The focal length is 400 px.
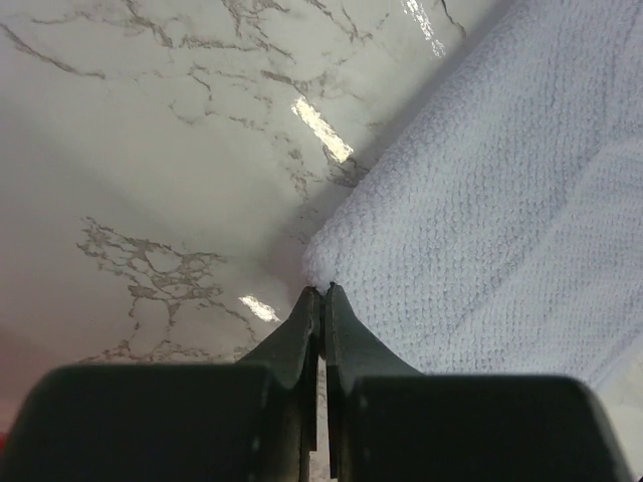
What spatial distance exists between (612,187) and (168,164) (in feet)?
0.722

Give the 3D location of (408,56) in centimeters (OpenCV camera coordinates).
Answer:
(3.2, -7.3, 15.4)

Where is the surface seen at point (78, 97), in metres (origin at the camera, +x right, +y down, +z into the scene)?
(-0.076, -0.044, 0.119)

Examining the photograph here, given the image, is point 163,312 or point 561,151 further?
point 561,151

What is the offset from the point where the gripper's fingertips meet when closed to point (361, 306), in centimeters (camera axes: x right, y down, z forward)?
(1.6, 0.9, 1.8)

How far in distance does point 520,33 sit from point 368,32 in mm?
67

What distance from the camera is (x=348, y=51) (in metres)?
0.144

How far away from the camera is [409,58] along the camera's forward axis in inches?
6.07

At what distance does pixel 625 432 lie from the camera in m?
0.320

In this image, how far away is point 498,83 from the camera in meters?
0.163

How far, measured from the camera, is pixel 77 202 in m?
0.127

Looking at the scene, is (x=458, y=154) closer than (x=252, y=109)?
No

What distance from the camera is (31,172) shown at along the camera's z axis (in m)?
0.120

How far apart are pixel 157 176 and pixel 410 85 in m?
0.103

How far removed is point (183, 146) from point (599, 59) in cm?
18.8

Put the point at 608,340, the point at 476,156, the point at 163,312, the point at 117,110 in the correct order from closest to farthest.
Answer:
the point at 117,110
the point at 163,312
the point at 476,156
the point at 608,340

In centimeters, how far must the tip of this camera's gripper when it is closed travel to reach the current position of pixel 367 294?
2.6

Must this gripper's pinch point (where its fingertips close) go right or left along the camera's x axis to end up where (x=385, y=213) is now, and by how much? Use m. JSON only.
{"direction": "right", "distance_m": 0.025}

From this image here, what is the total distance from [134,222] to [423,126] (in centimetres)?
11.5

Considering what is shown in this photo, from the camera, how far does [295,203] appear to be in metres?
0.155

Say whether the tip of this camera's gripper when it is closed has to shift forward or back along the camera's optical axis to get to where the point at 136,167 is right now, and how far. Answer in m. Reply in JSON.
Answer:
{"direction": "back", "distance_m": 0.019}

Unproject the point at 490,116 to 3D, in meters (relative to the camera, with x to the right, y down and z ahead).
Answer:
(0.070, -0.054, 0.167)

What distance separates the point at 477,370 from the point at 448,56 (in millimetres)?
156

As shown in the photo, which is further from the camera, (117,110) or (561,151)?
(561,151)

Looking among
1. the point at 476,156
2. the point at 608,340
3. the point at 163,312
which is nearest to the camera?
the point at 163,312

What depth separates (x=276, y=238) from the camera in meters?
0.156

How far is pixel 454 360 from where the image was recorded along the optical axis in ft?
0.662
